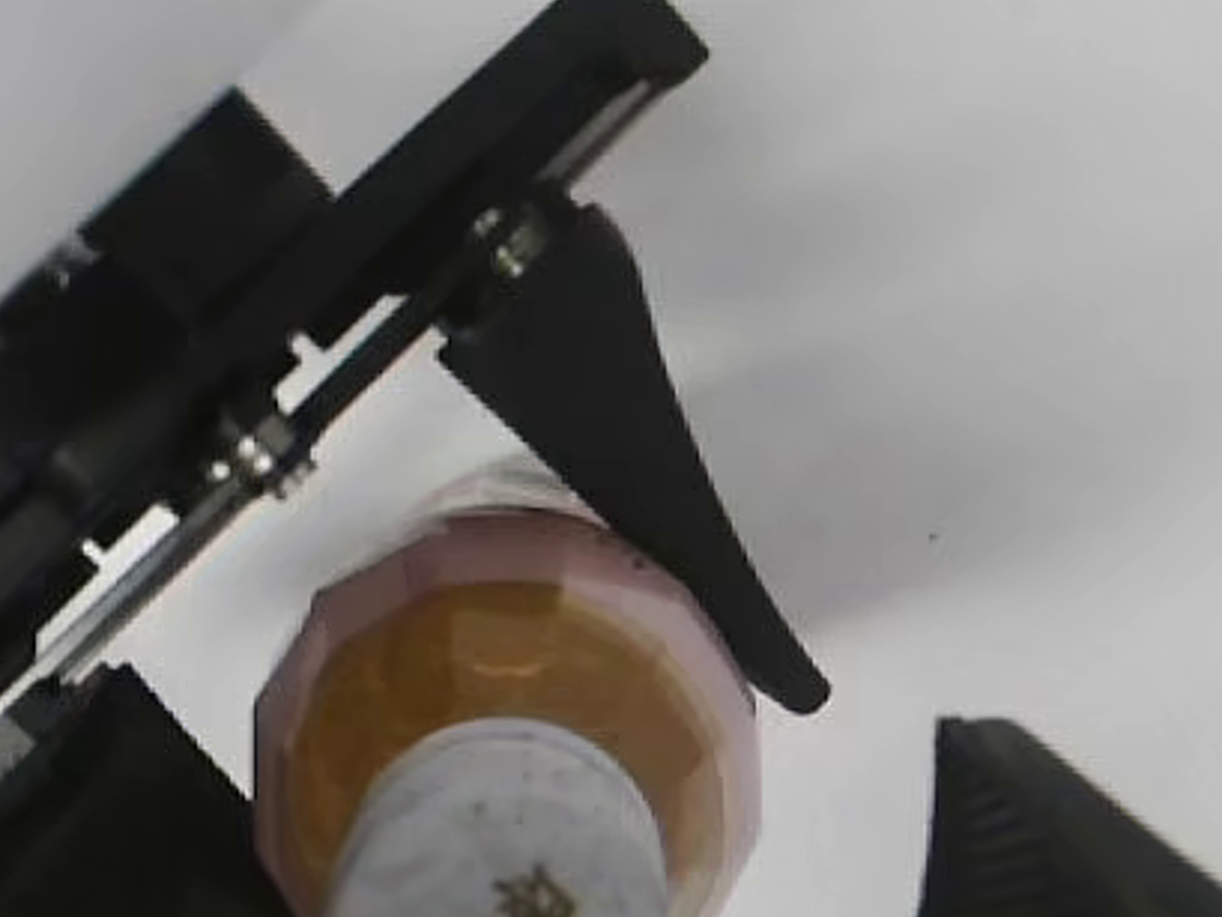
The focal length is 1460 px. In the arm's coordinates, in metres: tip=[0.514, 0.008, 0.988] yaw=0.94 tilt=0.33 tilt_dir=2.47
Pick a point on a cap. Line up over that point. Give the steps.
Cap: pixel (503, 915)
Going straight down, the gripper lands at: (563, 835)
Error right in the picture ≈ -0.005 m
Error up in the picture ≈ -0.006 m
Picture right, in the arm's axes = (cos(yaw), sin(yaw)) = (cos(0.94), sin(0.94)) = (0.590, 0.808)
Picture up, in the arm's axes = (-sin(yaw), cos(yaw)) = (-0.808, 0.590)
Move = error right · picture right + error up · picture up = -0.005 · (0.590, 0.808) + (-0.006) · (-0.808, 0.590) = (0.002, -0.008) m
Goal = tip + move = (0.514, 0.008) + (0.002, -0.008) = (0.516, 0.000) m
Distance to move = √(0.002² + (-0.008)²) = 0.008 m
Already lined up (within 0.02 m)? 0.008 < 0.02, so yes
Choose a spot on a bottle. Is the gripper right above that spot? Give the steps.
Bottle: pixel (485, 676)
Going straight down, the gripper lands at: (563, 835)
Error right in the picture ≈ -0.008 m
Error up in the picture ≈ 0.005 m
Picture right, in the arm's axes = (cos(yaw), sin(yaw)) = (cos(0.94), sin(0.94)) = (0.590, 0.808)
Picture up, in the arm's axes = (-sin(yaw), cos(yaw)) = (-0.808, 0.590)
Move = error right · picture right + error up · picture up = -0.008 · (0.590, 0.808) + 0.005 · (-0.808, 0.590) = (-0.009, -0.004) m
Goal = tip + move = (0.514, 0.008) + (-0.009, -0.004) = (0.505, 0.004) m
Distance to move = √((-0.009)² + (-0.004)²) = 0.010 m
Lined up (within 0.02 m)? 0.010 < 0.02, so yes
